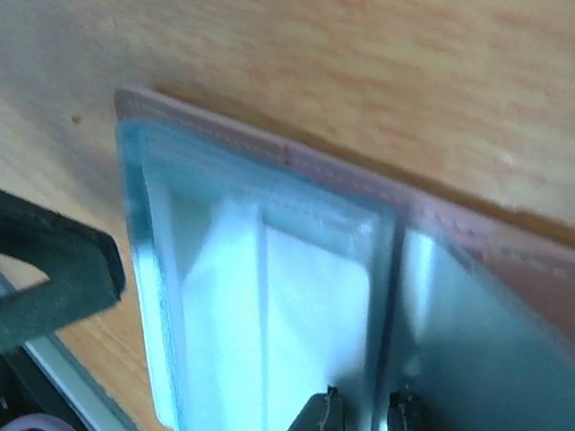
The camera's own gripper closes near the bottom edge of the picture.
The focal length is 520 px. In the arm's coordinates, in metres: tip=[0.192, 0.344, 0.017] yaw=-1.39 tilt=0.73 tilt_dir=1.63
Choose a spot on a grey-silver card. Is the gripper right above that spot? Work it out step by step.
Grey-silver card: at (311, 313)
Spot straight below the gripper: (366, 420)
Offset right in the picture ≈ -0.012 m
Offset up in the picture ≈ 0.018 m
Picture right, in the arm's axes = (cos(yaw), sin(yaw)) = (cos(-1.39), sin(-1.39)) = (0.180, -0.984)
Picture up, in the arm's axes = (-sin(yaw), cos(yaw)) = (0.984, 0.180)
Move = offset right × picture right + offset up × picture up = -0.012 × (0.180, -0.984) + 0.018 × (0.984, 0.180) = (0.016, 0.015) m
Goal = tip + move = (0.192, 0.344) + (0.016, 0.015) = (0.208, 0.359) m
Length of the move = √(0.016² + 0.015²) = 0.022 m
Lined up (within 0.02 m)? 0.022 ≥ 0.02, so no
